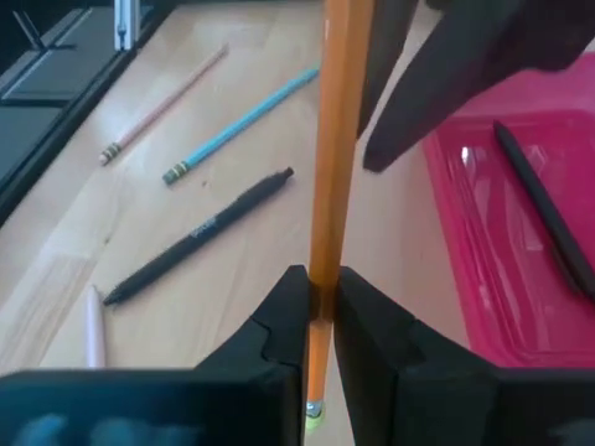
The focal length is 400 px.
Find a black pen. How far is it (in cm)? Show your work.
Pixel: (267, 187)
Endpoints: (106, 304), (291, 169)
Size in pixels = √((291 - 106)² + (304 - 169)²) = 229 px
True size ≈ 14.2 cm
Distance from the camera = focal length · true size / size in pixels = 400 · 14.2 / 229 = 24.8 cm
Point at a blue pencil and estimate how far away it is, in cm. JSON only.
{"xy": [211, 146], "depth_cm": 30.4}
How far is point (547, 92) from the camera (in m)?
0.28
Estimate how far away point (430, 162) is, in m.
0.26
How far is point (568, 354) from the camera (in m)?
0.18
